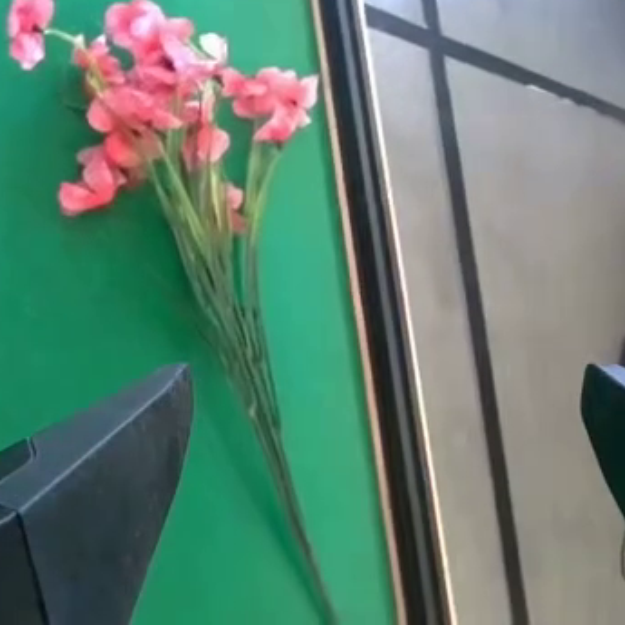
tool-frame planar fingertip move to the pink flower at pixel 33,6 = 14.0 cm left / 8.2 cm up
forward gap from fingertips along the gripper's pointing direction to the pink flower at pixel 33,6 = 17.1 cm
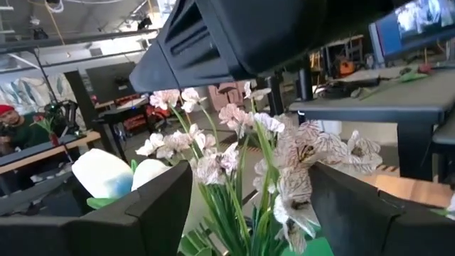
forward gap from fingertips along the gripper's pointing direction to the pale veined blossom at pixel 163,98 = 16.4 cm
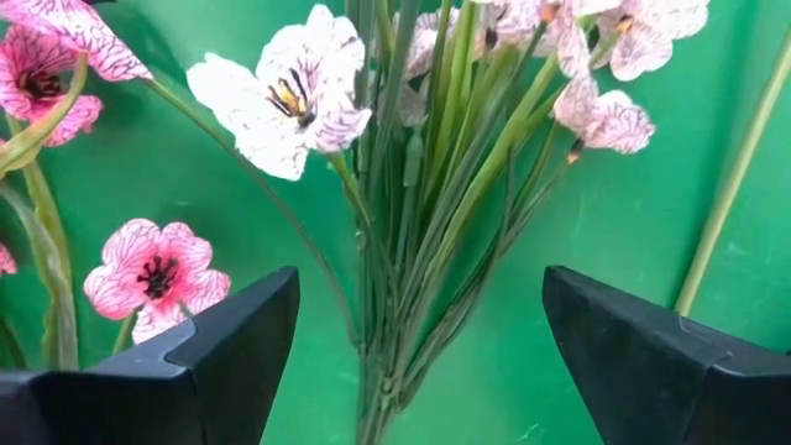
forward gap from fingertips along the gripper's pointing direction to the stem at pixel 718,215 = 3.8 cm
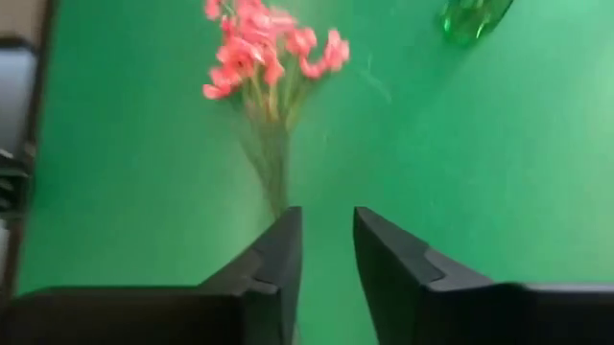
forward gap from fingertips along the gripper's pointing direction to the pink flower at pixel 301,41 = 28.5 cm
